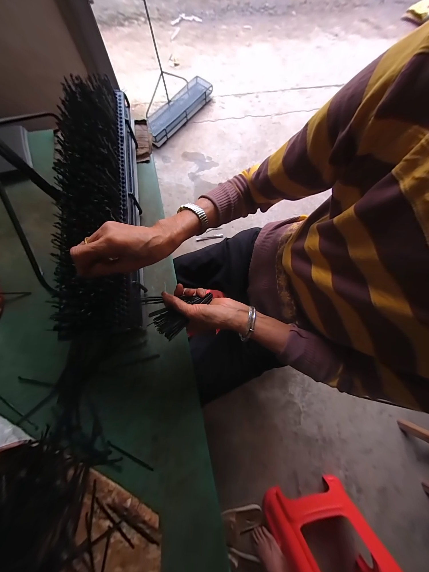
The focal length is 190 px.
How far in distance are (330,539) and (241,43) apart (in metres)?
3.91

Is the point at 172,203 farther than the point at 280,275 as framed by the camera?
Yes

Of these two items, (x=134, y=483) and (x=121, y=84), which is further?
(x=121, y=84)

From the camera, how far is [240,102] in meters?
1.47

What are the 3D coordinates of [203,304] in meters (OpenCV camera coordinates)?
(-0.018, 0.032, 0.319)

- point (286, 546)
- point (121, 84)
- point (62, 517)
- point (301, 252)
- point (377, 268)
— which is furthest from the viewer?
point (121, 84)

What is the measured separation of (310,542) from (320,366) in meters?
1.61

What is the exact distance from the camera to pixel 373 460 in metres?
0.96

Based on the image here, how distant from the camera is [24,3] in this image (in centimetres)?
78.4

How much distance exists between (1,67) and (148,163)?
117.6cm

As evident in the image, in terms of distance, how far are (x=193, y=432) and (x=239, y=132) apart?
5.840 ft

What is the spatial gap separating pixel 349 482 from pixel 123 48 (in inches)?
138.39

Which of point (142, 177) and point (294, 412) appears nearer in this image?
point (142, 177)

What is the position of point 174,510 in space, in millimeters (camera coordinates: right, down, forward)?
(-77, 438, 362)

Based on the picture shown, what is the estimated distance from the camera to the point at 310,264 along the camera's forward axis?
0.942 feet

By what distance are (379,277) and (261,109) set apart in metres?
1.92

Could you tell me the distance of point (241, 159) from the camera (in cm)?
133.0

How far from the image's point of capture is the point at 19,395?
0.39 metres

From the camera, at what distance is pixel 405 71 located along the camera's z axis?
0.467 ft

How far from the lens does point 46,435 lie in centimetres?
36.5

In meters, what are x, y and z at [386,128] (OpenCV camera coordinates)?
(0.151, -0.138, 0.163)

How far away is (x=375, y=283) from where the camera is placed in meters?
0.20

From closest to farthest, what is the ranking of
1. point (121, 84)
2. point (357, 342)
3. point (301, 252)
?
1. point (357, 342)
2. point (301, 252)
3. point (121, 84)
